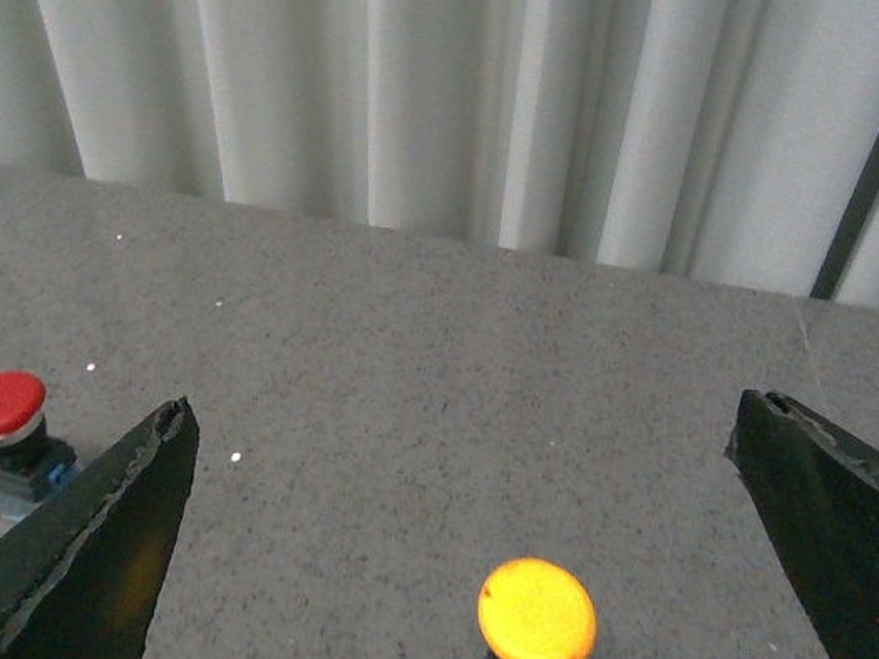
How far above or below the gripper's pointing line is the yellow button in the wrist camera image?
Down 139 millimetres
how much left or right till im lined up with the yellow button
Right 40 millimetres
Along the approach direction, how far is the yellow button past the fingertips?
57 millimetres
